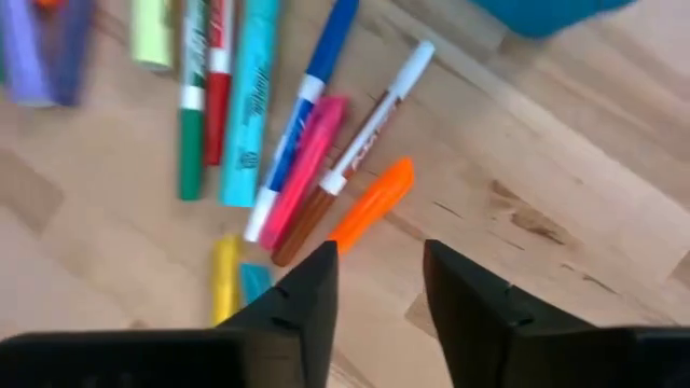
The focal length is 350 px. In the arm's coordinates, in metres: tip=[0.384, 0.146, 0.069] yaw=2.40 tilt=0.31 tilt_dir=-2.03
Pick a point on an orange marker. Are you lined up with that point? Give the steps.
Orange marker: at (373, 205)
Spot straight below the gripper: (380, 222)
Error right in the image ~ -0.004 m
Error up in the image ~ 0.010 m
Image right, in the arm's axes = (cos(yaw), sin(yaw)) = (cos(2.40), sin(2.40)) = (-0.737, 0.675)
Image up, in the arm's axes = (-sin(yaw), cos(yaw)) = (-0.675, -0.737)
Move = error right * image right + error up * image up = -0.004 * (-0.737, 0.675) + 0.010 * (-0.675, -0.737) = (-0.004, -0.010) m
Goal = tip + move = (0.384, 0.146) + (-0.004, -0.010) = (0.380, 0.136) m
Distance to move = sqrt((-0.004)**2 + (-0.010)**2) = 0.011 m
Lined up (within 0.02 m)? 0.011 < 0.02, so yes
